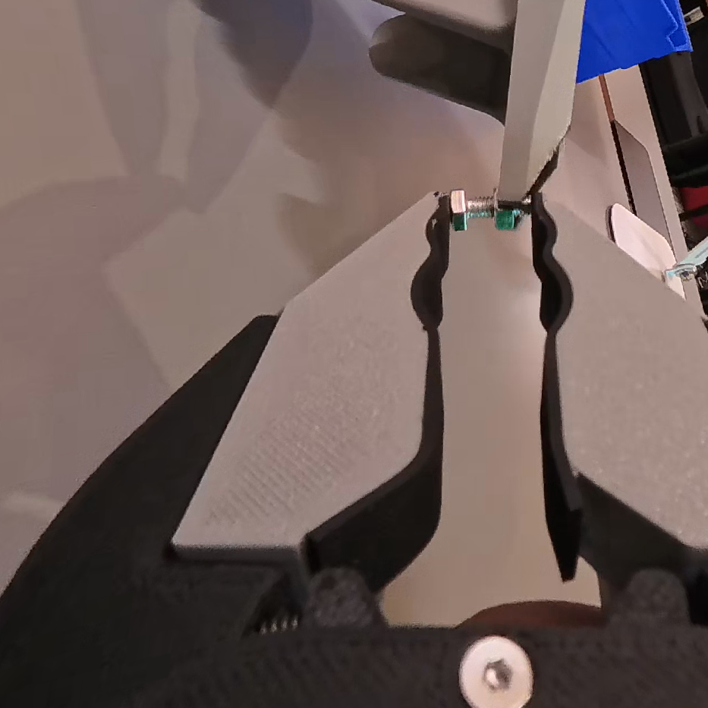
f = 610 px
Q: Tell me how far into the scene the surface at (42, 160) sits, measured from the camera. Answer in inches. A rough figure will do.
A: I'd say 7 in.
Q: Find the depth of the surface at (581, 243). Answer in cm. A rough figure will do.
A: I'd estimate 10 cm.
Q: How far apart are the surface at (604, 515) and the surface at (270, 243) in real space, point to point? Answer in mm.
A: Around 163 mm.
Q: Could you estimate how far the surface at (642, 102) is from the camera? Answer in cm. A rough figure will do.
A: Estimated at 64 cm.
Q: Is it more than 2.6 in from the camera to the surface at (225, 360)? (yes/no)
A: yes
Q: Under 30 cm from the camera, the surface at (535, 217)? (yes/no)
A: yes
